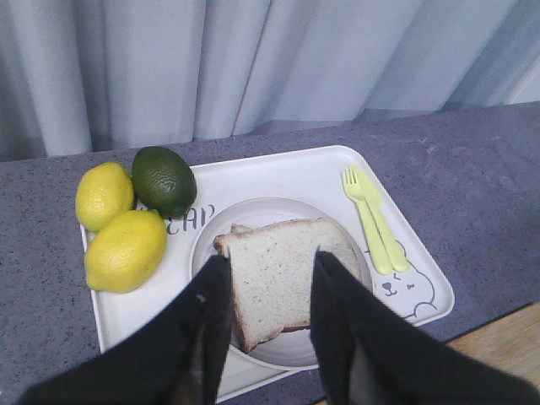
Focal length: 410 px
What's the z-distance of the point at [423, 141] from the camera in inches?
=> 26.6 inches
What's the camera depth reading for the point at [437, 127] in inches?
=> 27.8 inches
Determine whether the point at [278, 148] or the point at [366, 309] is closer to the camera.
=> the point at [366, 309]
